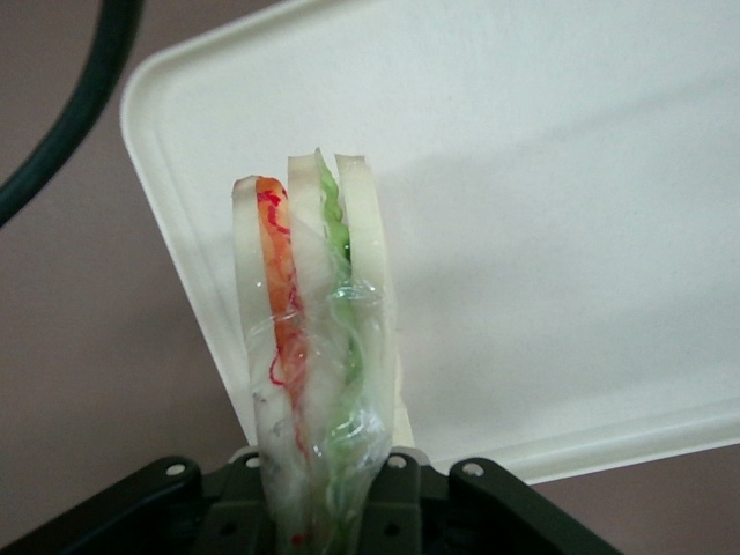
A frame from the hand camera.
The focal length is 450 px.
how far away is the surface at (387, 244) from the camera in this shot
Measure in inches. I'd estimate 9.1in.
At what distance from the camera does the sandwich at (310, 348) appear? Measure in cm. 12.6cm, roughly.
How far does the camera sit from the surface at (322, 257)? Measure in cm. 13.6cm, roughly.
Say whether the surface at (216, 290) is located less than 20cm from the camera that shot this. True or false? False.
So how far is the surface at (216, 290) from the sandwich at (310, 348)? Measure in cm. Looks like 13.9cm.
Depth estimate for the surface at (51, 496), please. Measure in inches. The camera is 11.7in from the surface at (51, 496).
